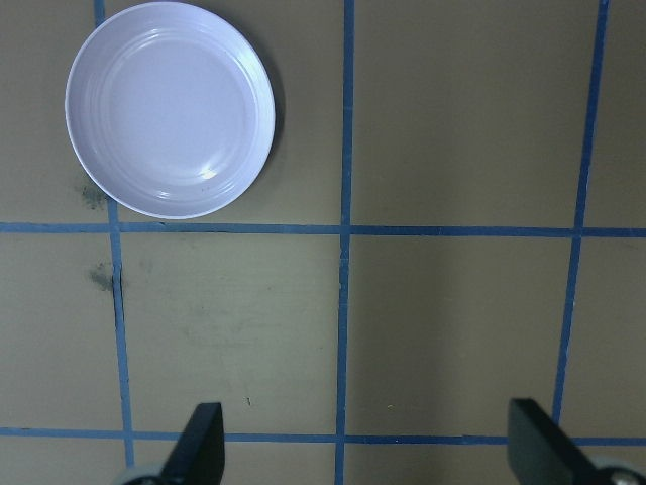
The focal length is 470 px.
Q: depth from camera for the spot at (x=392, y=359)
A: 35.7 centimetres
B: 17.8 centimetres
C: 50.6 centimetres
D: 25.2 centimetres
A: C
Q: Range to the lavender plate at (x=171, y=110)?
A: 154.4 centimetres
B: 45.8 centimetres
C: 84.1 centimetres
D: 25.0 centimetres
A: B
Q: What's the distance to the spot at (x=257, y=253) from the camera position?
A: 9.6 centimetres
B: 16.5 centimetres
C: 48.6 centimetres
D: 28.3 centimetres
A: C
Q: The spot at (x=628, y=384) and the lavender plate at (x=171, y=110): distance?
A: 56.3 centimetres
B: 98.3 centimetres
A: A
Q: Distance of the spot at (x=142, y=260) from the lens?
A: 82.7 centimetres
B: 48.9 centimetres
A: B
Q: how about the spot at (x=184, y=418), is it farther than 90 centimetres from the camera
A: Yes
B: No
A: B
